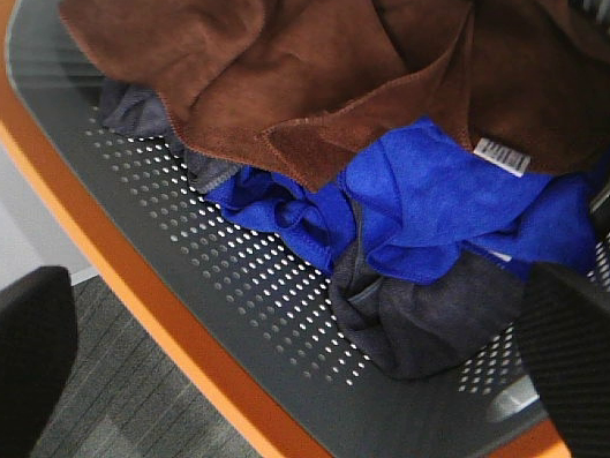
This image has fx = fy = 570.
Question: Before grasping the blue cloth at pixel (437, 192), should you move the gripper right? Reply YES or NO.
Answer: YES

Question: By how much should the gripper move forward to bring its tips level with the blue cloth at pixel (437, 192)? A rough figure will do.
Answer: Around 0.22 m to go.

